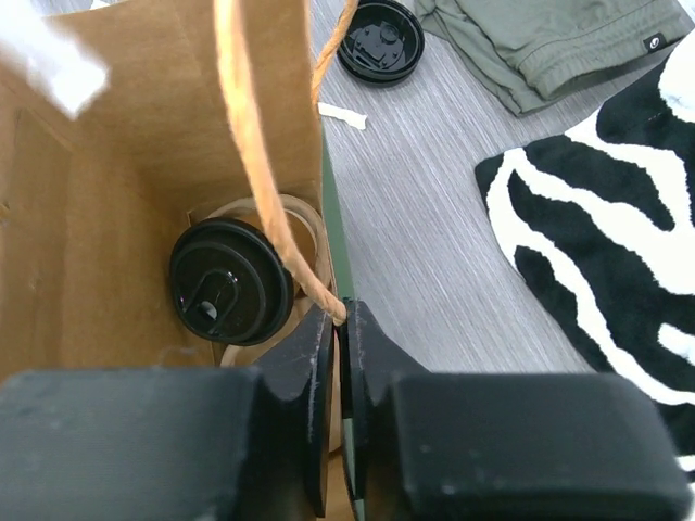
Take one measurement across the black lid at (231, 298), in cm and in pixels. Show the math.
Physical span ~ 8.0 cm
Endpoints: (231, 219), (231, 343)
Span in the image = 343 - 219 = 124 px
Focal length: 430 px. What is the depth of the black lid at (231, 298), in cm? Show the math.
Depth = focal length * physical span / span in the image = 430 * 8.0 / 124 = 27.7 cm
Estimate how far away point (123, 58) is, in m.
0.170
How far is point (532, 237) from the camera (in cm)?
39.4
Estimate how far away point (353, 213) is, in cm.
41.5
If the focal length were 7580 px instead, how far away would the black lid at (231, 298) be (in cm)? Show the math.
Depth = focal length * physical span / span in the image = 7580 * 8.0 / 124 = 489.0 cm
